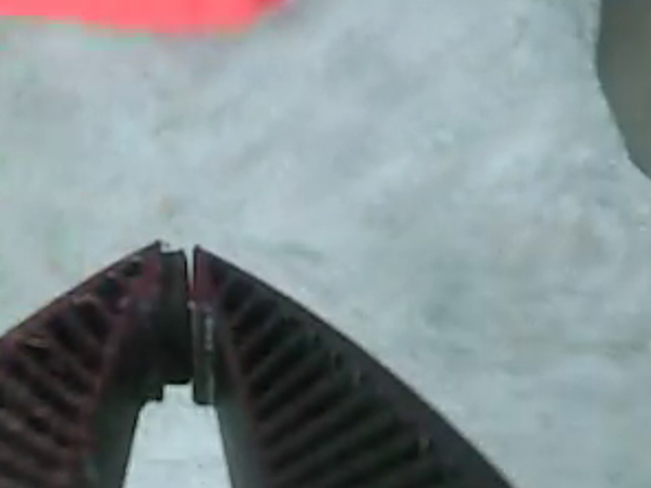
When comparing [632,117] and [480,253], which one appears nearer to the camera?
[632,117]

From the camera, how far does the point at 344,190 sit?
0.652 feet

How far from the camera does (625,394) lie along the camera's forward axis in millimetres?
234

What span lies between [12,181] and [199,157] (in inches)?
1.53

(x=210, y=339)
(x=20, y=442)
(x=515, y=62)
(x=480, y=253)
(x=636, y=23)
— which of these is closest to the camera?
(x=20, y=442)

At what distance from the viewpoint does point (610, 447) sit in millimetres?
246

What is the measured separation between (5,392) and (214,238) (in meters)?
0.107

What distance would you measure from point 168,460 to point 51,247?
0.229ft

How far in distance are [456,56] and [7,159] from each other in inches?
3.52

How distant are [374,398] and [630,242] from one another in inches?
4.60

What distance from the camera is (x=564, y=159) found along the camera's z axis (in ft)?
0.638

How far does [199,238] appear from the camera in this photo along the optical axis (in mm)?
207

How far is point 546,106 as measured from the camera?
187 millimetres

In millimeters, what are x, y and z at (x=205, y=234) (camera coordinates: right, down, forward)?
(-25, -2, 206)

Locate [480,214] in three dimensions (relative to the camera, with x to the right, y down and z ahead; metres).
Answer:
(0.031, -0.006, 0.203)

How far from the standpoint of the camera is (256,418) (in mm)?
105

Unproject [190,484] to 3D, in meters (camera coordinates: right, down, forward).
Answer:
(-0.034, 0.060, 0.256)

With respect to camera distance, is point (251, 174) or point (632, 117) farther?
point (251, 174)

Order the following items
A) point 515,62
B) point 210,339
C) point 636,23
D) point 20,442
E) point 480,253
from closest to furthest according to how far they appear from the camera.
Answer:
point 20,442
point 210,339
point 636,23
point 515,62
point 480,253

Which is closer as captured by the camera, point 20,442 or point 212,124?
point 20,442

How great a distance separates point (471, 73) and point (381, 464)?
0.101 m

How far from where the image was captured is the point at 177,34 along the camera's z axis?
0.177m

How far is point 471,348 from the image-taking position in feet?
0.742
